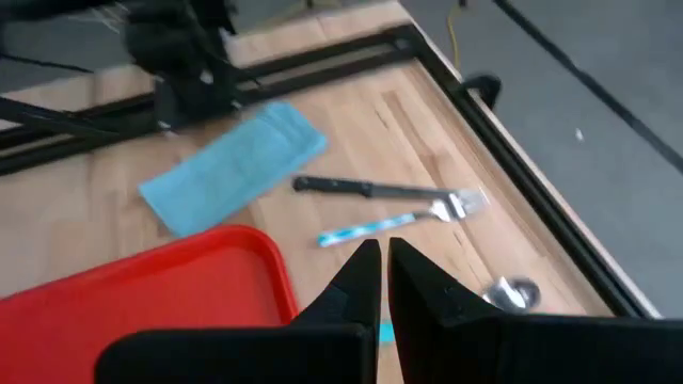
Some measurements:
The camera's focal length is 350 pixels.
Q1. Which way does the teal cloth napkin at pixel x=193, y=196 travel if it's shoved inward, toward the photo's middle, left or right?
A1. right

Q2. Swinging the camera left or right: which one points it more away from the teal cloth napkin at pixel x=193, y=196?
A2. right

